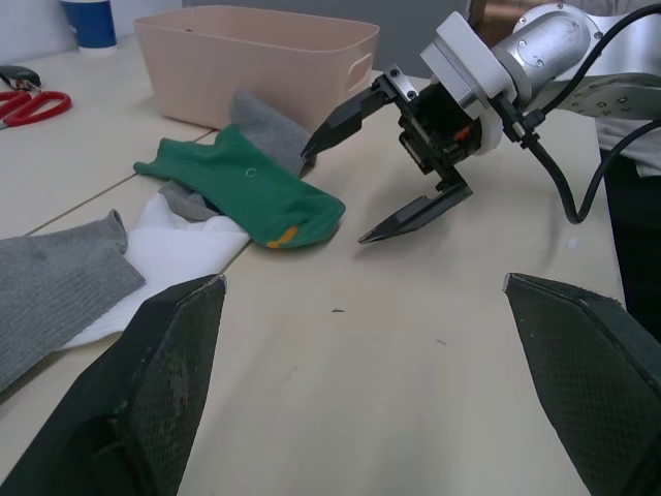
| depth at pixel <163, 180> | 34.7 cm |
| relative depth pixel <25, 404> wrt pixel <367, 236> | -8.7 cm |
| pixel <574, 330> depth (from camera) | 7.2 cm |
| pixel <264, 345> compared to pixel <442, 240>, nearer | pixel <264, 345> |
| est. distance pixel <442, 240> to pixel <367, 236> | 6.1 cm |
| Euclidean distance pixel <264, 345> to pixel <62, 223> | 19.1 cm |
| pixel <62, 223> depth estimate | 29.4 cm |
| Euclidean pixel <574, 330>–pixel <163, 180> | 34.0 cm |
